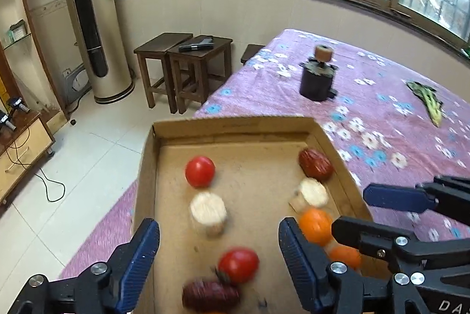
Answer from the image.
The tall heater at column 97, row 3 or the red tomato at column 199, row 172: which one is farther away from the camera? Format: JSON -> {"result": "tall heater"}
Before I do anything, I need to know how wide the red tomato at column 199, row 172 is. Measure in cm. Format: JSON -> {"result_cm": 2.9}
